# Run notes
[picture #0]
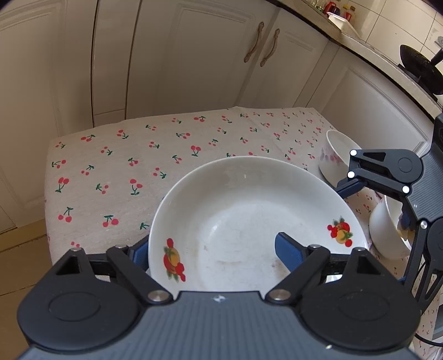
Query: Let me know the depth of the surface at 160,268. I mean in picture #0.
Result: 116 millimeters
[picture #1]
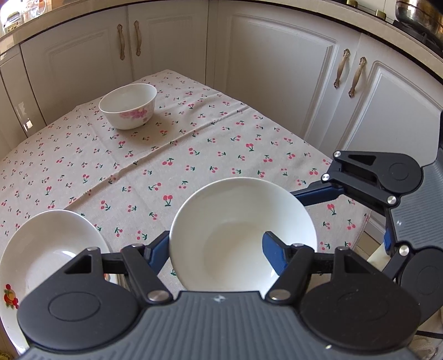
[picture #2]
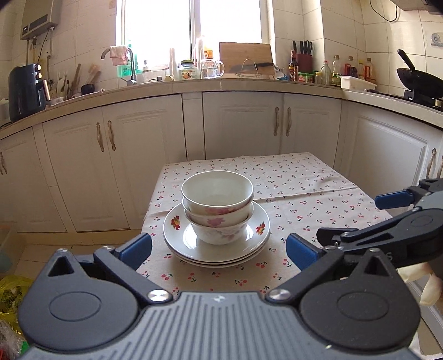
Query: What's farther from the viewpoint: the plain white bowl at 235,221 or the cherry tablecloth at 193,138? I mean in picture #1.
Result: The cherry tablecloth
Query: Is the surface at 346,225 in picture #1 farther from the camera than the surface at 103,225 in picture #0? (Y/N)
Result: Y
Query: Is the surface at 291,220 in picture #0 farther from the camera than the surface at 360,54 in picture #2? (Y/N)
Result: N
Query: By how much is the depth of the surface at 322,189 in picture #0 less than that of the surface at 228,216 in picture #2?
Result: 97 millimeters
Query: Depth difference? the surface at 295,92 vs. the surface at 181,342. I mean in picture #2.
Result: 831 millimeters
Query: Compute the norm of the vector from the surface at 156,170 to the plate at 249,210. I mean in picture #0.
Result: 99 millimeters
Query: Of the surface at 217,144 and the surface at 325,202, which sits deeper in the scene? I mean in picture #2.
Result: The surface at 217,144
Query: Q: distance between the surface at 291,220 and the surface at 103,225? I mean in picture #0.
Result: 170 millimeters
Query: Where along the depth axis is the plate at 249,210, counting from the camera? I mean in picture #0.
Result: 186 millimeters
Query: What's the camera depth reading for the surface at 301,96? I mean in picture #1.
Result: 659 millimeters
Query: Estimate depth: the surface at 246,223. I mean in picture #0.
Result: 177 millimeters
